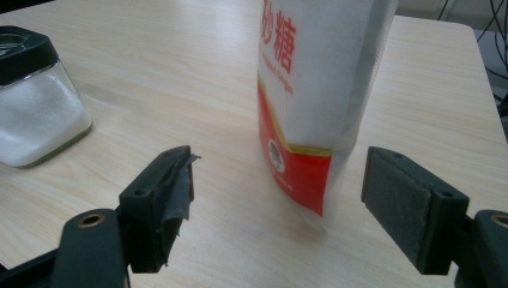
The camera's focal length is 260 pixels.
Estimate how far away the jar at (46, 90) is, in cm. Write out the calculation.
Actual span ≈ 9.2 cm
Opposite edges: (46, 36), (46, 156)
Apparent span = 156 − 36 = 120 px
Distance from the camera = focal length × actual span / apparent span = 260 × 9.2 / 120 = 19.9 cm
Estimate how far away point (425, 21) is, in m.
0.460
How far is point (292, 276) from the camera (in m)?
0.147
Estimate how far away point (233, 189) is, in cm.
19.2
